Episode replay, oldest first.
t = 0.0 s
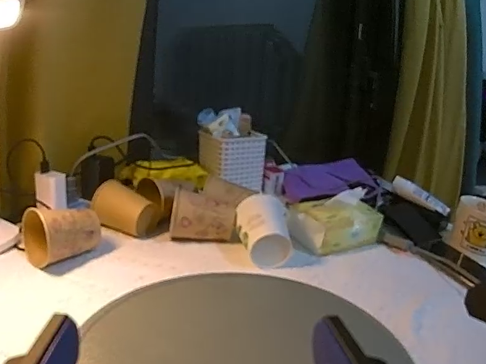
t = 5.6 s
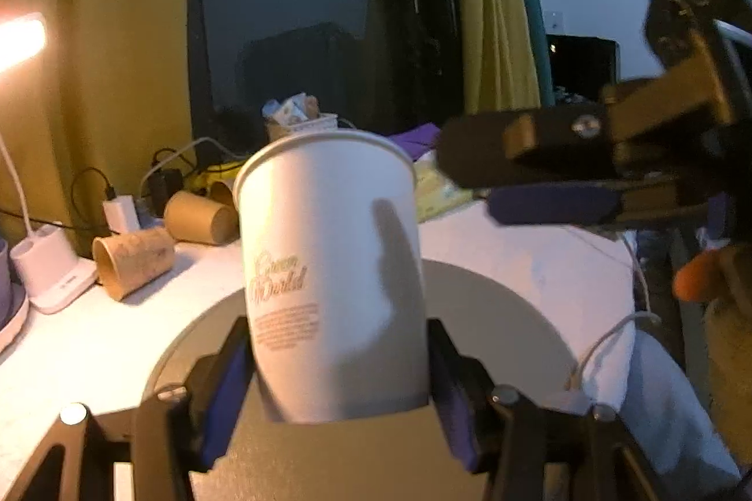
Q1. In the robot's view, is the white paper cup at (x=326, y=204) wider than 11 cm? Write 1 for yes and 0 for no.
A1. 0

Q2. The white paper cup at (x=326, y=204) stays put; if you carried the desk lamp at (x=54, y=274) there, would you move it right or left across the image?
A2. right

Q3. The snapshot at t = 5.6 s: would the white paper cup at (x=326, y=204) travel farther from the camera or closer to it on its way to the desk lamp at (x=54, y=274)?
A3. farther

